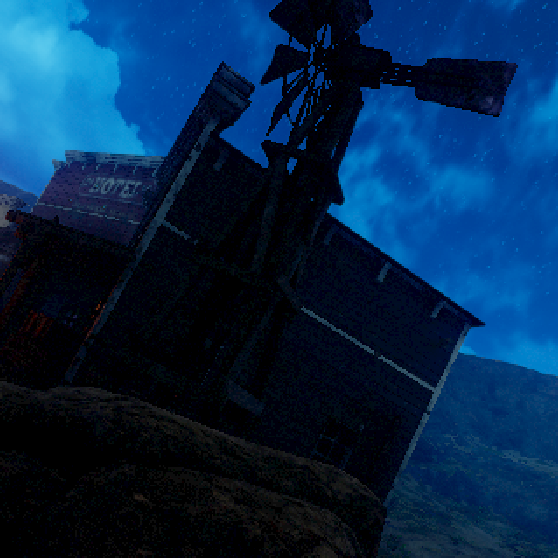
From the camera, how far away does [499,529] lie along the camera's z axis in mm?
38741

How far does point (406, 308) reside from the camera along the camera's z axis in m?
13.8

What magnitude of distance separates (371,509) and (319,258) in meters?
10.8

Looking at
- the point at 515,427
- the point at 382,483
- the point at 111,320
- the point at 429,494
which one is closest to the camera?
the point at 111,320

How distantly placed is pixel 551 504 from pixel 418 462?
37.2 feet

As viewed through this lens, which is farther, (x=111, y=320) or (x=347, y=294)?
(x=347, y=294)

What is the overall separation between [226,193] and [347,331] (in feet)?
13.7

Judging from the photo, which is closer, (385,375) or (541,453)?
(385,375)

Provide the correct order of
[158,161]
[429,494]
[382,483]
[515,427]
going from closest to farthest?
[382,483], [158,161], [429,494], [515,427]

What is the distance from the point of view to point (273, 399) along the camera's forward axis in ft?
40.5

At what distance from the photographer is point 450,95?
7.44 m

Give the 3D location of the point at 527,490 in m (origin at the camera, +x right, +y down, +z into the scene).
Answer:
(21.99, 18.77, 47.09)

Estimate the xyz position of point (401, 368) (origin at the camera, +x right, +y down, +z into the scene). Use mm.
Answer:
(3042, 2261, 13595)

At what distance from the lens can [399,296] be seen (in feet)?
45.1

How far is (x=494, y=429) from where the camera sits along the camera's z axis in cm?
6410

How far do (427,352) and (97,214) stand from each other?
24350 millimetres

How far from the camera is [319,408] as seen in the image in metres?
12.7

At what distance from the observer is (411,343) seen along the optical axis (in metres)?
13.8

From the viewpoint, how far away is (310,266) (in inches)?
511

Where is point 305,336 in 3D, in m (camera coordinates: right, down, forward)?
(0.63, 1.39, 12.76)

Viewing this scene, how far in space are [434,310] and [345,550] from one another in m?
12.8

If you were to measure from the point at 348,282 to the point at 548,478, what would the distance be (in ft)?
153

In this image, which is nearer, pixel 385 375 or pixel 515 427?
pixel 385 375
